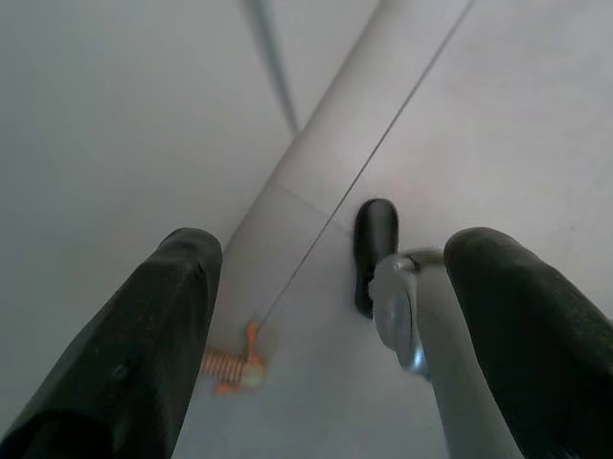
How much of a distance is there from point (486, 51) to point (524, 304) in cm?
65.7

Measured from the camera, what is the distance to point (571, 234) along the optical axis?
2.072 feet

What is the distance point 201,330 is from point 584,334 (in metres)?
0.069

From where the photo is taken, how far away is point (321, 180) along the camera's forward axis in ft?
2.070

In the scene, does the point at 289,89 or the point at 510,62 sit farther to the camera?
the point at 510,62

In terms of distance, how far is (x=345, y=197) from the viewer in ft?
2.079

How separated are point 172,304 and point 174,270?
0.034 feet

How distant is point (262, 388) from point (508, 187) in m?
0.517

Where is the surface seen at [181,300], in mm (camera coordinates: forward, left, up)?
(71, 23, -13)

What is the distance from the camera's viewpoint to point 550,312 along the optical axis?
6.5cm

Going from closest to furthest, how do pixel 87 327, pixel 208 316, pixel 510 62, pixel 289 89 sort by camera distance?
pixel 87 327 < pixel 208 316 < pixel 289 89 < pixel 510 62

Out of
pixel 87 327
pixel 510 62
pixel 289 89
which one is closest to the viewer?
pixel 87 327

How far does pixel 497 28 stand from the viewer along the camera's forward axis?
1.986 feet

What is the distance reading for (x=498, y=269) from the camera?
80 mm

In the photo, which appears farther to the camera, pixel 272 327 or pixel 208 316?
pixel 272 327

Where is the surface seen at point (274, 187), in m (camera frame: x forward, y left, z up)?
(0.632, 0.057, 0.066)

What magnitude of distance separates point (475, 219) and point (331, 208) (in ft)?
0.765

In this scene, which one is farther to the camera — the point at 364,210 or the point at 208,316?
the point at 364,210

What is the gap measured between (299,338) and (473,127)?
441 millimetres

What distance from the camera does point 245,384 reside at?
0.637m

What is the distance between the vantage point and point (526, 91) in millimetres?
612

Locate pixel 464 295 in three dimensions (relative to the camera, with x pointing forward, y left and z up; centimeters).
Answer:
(9.4, -3.7, -1.6)

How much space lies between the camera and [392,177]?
2.063ft
